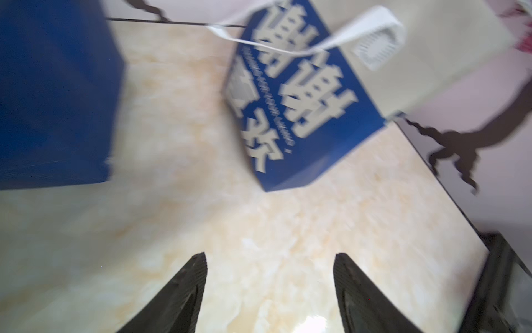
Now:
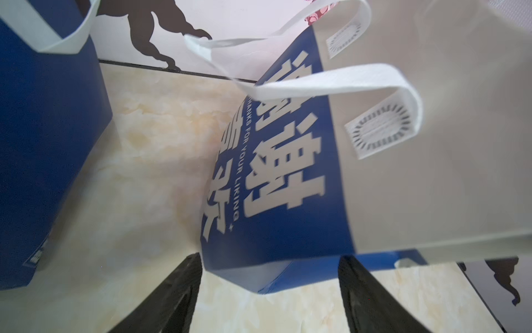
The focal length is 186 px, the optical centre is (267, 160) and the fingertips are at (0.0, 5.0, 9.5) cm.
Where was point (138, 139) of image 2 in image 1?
[150, 84]
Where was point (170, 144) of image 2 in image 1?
[178, 87]
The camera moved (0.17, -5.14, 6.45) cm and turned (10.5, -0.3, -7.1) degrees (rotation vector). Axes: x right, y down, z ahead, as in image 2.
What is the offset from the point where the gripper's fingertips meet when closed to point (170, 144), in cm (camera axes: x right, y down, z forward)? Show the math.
In image 1: (178, 87)
Lens distortion: small, but non-square pixels can throw off triangulation
Depth ≈ 26.4 cm
Right of the camera ≈ -13.8 cm
Down from the camera ≈ -2.0 cm
Offset = (right, down, depth) − fingertips = (-13.8, -2.0, 26.4) − (0.0, 5.0, 9.5) = (-13.8, -7.0, 16.9) cm
Would closing now pinch that exact spot? no
